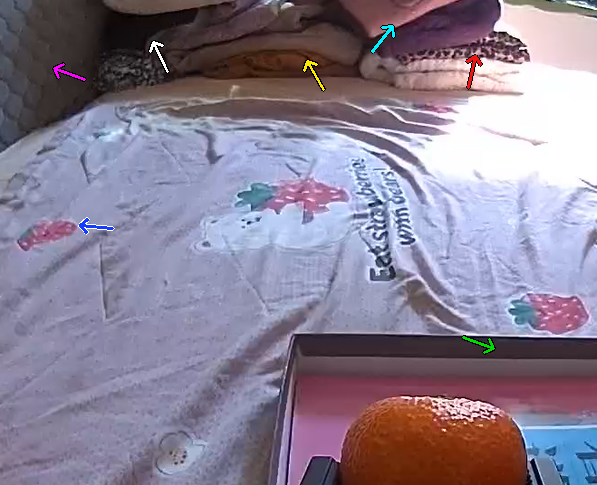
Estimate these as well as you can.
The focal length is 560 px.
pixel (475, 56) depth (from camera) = 115.7 cm
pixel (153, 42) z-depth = 121.7 cm
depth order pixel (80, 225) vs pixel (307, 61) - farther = Pixel (307, 61)
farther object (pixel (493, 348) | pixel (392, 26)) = Pixel (392, 26)
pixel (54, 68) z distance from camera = 103.7 cm
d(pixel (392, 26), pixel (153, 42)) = 54.1 cm
